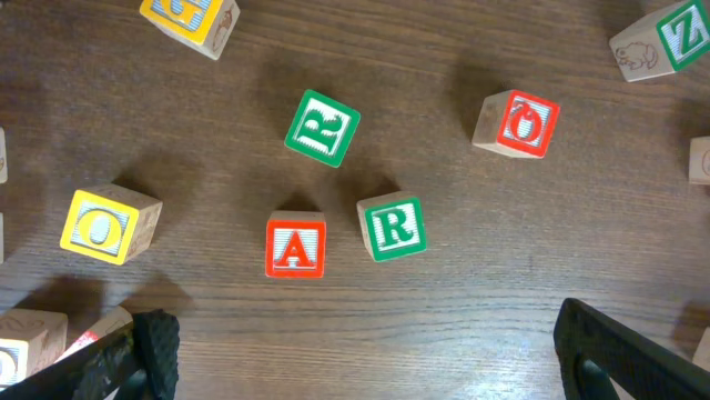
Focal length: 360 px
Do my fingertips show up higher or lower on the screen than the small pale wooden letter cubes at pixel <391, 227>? lower
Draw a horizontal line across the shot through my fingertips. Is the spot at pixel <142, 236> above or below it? above
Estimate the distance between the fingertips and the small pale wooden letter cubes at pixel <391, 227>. 10.0 cm
